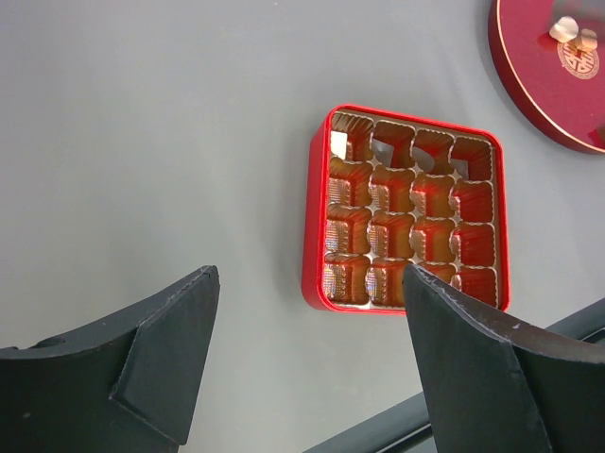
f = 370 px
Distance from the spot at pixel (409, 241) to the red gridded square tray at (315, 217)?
10.3 centimeters
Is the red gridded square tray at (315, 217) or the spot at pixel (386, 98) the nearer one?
the red gridded square tray at (315, 217)
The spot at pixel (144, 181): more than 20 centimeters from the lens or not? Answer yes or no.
yes
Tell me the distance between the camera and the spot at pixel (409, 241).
36.2 centimeters
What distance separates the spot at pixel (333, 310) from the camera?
30.0 centimeters
